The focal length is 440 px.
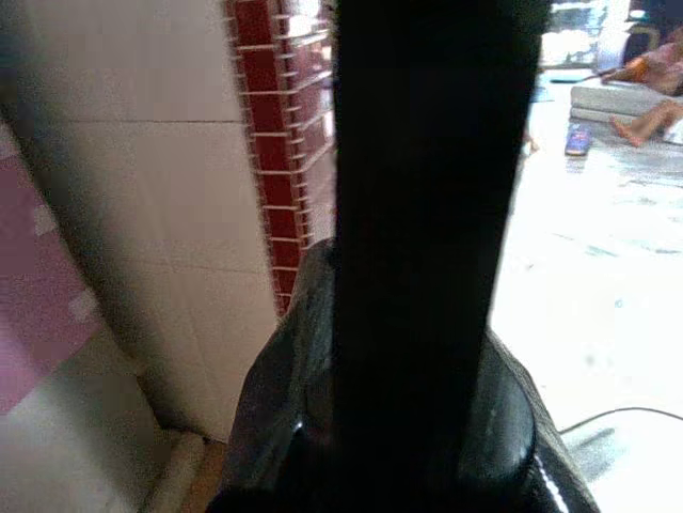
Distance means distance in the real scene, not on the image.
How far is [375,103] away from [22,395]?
0.70m

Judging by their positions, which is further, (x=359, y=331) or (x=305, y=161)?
(x=305, y=161)

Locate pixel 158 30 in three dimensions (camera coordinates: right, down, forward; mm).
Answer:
(-228, -275, 528)

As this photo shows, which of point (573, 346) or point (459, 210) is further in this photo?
point (573, 346)

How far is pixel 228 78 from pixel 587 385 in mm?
1045

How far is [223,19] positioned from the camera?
49.8 centimetres

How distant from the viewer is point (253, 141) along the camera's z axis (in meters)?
0.57

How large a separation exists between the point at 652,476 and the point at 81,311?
1099 millimetres

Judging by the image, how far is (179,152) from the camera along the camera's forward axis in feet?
2.02

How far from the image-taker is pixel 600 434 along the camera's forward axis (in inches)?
36.93

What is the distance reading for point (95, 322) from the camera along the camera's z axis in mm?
686

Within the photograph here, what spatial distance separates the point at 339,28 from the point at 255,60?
51.9 centimetres

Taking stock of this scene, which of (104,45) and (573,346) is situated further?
(573,346)

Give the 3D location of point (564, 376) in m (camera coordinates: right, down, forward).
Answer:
(0.550, 0.304, 1.072)

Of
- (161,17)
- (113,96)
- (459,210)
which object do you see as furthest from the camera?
(113,96)

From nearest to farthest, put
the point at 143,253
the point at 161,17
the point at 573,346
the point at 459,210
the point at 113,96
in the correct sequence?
the point at 459,210 < the point at 161,17 < the point at 113,96 < the point at 143,253 < the point at 573,346

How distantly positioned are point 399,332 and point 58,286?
701 millimetres

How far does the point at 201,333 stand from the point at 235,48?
0.52 m

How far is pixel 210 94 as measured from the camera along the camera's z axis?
21.82 inches

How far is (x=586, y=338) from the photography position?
1172mm

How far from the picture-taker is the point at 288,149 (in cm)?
56.3

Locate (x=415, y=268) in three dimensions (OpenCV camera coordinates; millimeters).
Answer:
(9, 2, 52)

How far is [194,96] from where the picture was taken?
0.56 m
